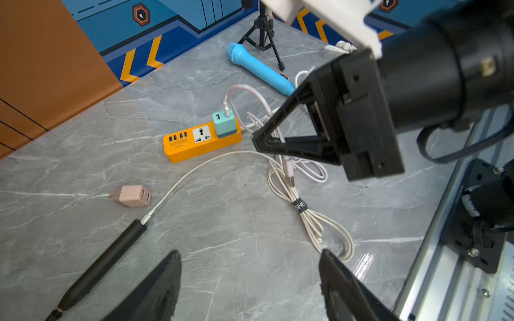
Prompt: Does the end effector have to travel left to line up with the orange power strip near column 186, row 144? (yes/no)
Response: yes

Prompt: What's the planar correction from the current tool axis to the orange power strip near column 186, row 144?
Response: left by 13.1 cm and down by 5.3 cm

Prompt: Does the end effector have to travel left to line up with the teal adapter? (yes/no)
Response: yes

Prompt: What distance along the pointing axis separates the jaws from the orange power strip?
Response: 27.2 cm

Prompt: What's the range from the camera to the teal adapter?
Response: 34.6 cm

